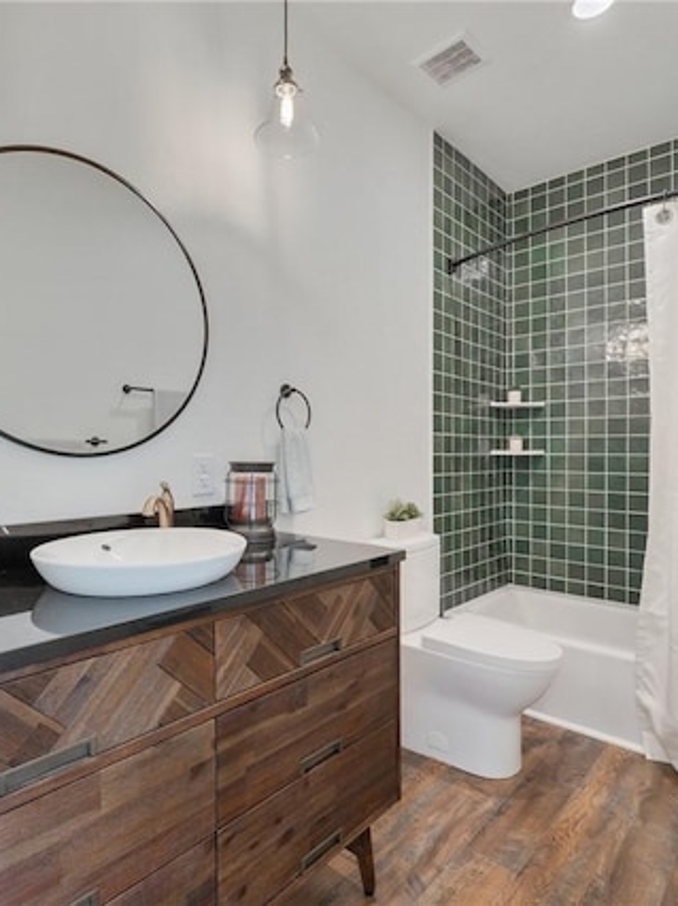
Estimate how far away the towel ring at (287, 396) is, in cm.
186.7
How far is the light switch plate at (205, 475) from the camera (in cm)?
162.7
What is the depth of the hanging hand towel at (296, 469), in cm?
181.1
